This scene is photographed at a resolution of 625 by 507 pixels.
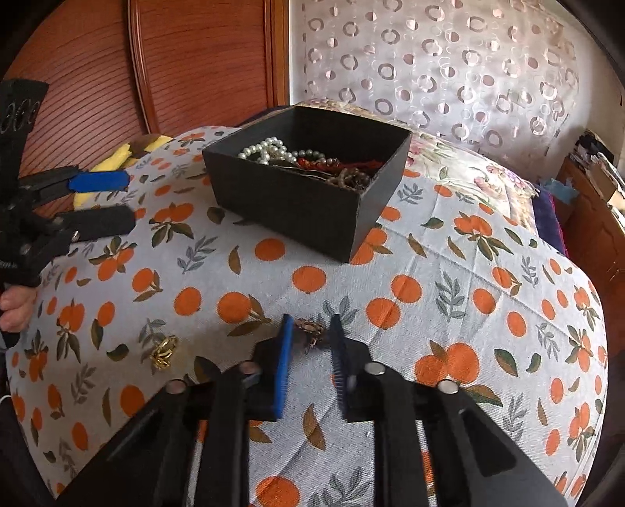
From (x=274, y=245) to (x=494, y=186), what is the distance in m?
1.026

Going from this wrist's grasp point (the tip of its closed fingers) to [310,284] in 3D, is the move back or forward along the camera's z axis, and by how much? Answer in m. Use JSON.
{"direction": "forward", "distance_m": 0.019}

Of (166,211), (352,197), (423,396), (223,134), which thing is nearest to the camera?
(423,396)

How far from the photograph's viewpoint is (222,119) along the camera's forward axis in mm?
900

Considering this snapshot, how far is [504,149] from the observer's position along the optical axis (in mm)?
1270

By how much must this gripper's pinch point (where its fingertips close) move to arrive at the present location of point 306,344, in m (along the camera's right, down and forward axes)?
(-0.003, 0.007, -0.005)

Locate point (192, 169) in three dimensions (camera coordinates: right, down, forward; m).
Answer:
(-0.141, -0.111, 0.246)

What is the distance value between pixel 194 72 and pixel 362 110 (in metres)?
0.908

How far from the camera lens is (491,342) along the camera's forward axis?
0.118m

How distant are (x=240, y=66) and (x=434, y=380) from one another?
49.42 inches

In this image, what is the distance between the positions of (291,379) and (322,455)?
43 millimetres

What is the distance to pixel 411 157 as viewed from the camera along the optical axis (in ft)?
2.708

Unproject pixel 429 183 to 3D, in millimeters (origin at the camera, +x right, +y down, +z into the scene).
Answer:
(124, -84, 222)

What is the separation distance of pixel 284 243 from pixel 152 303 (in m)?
0.104

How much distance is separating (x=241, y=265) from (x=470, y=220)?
0.203 metres

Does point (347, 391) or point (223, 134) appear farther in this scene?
point (223, 134)

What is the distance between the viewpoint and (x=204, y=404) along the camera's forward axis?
0.063 metres

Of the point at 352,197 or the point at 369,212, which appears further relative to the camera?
the point at 369,212

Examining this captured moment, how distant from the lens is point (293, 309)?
138 mm

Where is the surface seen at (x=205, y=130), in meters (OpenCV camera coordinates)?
(-0.181, -0.227, 0.336)

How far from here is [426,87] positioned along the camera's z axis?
1.307 meters

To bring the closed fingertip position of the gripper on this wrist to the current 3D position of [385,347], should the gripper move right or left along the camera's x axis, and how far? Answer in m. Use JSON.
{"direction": "right", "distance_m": 0.040}

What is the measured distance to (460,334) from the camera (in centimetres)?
12.4

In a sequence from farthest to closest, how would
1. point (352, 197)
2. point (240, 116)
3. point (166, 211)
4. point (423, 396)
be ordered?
point (240, 116) → point (166, 211) → point (352, 197) → point (423, 396)

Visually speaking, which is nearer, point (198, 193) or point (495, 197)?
point (198, 193)

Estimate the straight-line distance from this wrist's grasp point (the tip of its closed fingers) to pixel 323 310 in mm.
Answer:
14

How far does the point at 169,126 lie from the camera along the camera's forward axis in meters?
0.686
